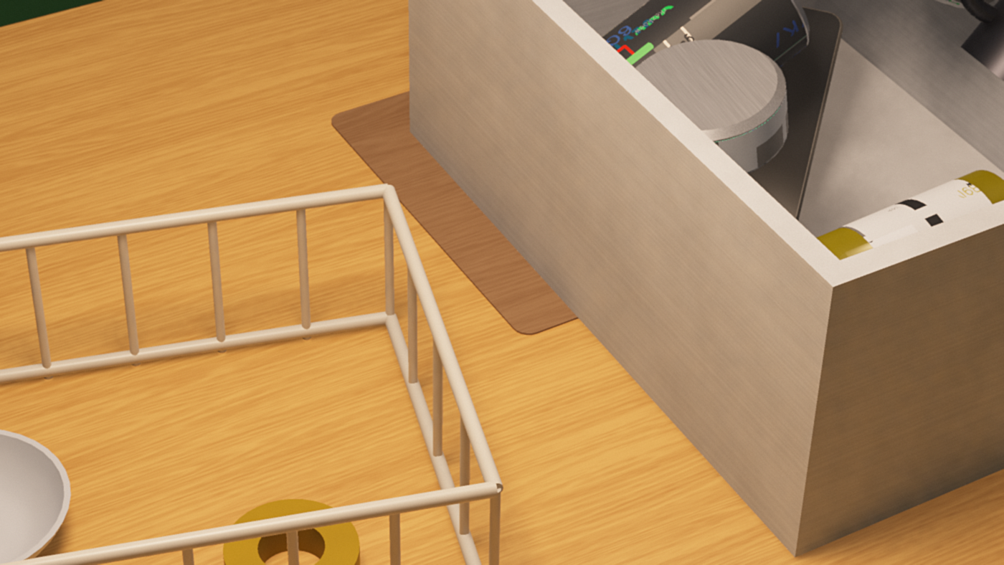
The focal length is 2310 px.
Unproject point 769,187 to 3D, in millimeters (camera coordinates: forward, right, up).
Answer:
(1305, 151, 54)

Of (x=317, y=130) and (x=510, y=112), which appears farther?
(x=317, y=130)

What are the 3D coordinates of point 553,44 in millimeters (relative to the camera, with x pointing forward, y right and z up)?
(1177, 26, 122)

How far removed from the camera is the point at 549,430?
118.5 cm

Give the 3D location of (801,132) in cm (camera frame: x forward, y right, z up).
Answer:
(132.5, 17.2, 8.6)

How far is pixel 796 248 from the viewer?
1029 millimetres

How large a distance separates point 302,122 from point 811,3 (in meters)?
0.340

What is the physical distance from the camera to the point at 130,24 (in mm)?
1470

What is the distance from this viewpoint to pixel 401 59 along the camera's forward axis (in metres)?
1.444

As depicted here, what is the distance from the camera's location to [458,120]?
4.308 ft

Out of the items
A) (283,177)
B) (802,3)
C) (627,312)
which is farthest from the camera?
(802,3)

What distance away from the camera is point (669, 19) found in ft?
4.093

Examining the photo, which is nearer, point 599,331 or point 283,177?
point 599,331

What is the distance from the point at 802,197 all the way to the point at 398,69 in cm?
28.3

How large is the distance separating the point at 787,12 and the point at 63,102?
0.449 m

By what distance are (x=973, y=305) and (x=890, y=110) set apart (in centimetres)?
35.3

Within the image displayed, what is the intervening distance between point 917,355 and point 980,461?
0.108 m

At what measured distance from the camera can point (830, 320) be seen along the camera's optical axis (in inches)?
40.20

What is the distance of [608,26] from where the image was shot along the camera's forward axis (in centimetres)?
139.7

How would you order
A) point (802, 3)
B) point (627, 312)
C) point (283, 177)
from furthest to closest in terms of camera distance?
point (802, 3) > point (283, 177) > point (627, 312)

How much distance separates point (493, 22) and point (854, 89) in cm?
29.1

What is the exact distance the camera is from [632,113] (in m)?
1.124
